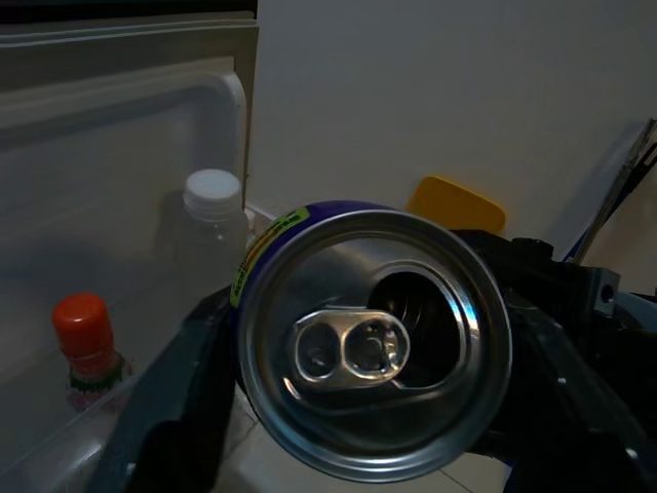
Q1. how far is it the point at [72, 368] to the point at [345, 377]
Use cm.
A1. 22.6

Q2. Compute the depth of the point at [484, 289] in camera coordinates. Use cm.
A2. 8.8

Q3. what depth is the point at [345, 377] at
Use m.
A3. 0.083

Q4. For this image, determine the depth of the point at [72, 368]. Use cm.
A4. 24.1

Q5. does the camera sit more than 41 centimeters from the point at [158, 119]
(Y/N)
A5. N

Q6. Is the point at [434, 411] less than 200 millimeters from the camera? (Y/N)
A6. Y

